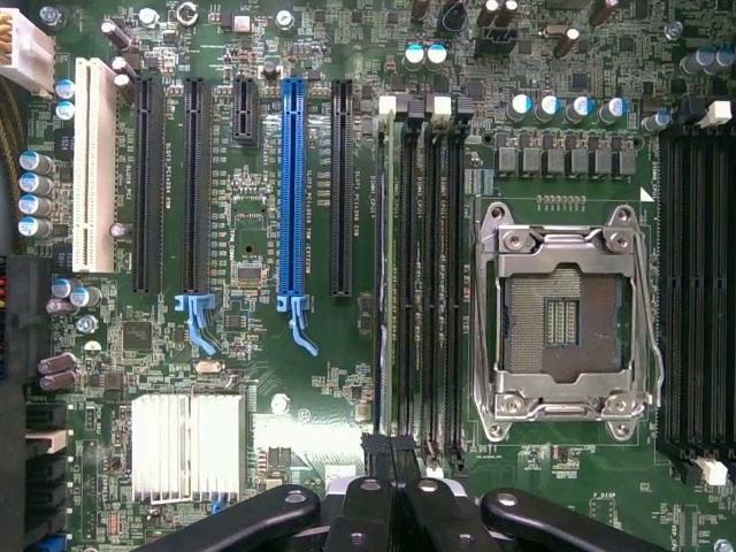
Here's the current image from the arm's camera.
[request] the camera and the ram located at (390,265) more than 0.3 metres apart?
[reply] no
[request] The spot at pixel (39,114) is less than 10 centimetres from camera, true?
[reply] no
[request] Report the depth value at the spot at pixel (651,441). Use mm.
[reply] Approximately 199 millimetres.
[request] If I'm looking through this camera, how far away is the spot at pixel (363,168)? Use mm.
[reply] The spot at pixel (363,168) sits about 197 millimetres away.
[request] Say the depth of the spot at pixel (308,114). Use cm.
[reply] I'd estimate 19.7 centimetres.
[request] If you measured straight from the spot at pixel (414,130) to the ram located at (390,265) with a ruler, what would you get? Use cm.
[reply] Approximately 5.6 centimetres.
